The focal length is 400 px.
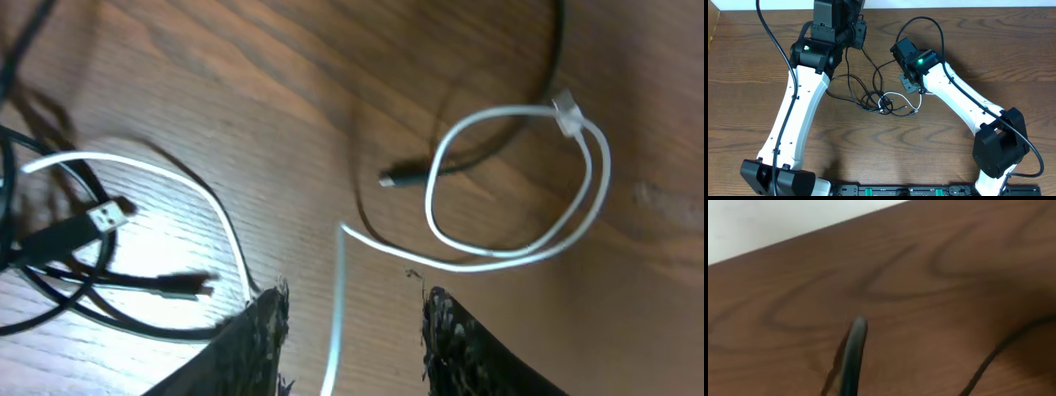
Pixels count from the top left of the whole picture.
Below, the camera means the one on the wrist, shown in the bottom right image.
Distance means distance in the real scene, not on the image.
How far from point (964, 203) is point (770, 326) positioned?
0.29 metres

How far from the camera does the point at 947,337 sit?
43.8cm

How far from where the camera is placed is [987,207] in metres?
0.52

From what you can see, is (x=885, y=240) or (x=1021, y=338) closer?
(x=1021, y=338)

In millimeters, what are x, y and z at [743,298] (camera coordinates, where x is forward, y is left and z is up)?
(462, 167, -1)

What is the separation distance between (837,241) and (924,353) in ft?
0.58

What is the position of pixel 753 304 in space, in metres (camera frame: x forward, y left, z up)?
(0.458, 0.154, -0.008)

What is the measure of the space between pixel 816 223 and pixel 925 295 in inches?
6.48

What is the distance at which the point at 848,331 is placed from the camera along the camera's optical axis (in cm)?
43.9

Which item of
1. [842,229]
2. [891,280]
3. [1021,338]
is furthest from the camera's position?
[842,229]

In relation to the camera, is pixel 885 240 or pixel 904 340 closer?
pixel 904 340

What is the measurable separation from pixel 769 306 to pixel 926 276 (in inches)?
7.46

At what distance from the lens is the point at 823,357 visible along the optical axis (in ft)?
1.41

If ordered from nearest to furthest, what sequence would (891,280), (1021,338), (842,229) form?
(1021,338), (891,280), (842,229)

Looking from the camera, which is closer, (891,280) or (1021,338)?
(1021,338)

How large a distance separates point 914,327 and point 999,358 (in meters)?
0.09

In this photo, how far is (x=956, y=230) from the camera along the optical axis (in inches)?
19.70

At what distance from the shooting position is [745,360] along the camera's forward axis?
0.43 meters

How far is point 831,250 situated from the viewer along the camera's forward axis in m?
0.49

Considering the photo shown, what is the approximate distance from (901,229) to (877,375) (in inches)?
7.55

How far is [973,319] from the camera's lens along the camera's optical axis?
1.466 feet

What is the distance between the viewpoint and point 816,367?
1.391 ft

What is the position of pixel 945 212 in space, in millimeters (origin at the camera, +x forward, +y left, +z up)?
(513, -79, 109)
